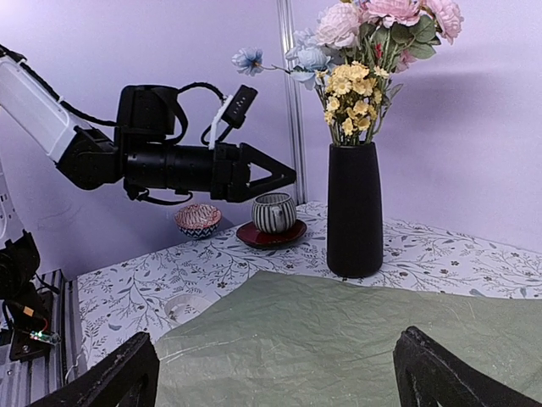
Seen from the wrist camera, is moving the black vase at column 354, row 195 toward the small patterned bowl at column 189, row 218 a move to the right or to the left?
left
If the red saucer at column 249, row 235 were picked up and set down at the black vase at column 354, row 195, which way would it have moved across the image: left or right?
right
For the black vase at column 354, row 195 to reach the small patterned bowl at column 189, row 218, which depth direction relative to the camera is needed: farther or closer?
farther
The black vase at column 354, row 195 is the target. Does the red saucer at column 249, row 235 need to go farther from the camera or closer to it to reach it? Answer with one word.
closer
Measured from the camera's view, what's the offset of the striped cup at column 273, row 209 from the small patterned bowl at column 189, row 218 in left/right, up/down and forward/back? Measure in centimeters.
21.8 right, 2.6 up, 11.6 back
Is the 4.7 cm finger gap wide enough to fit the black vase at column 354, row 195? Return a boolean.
False
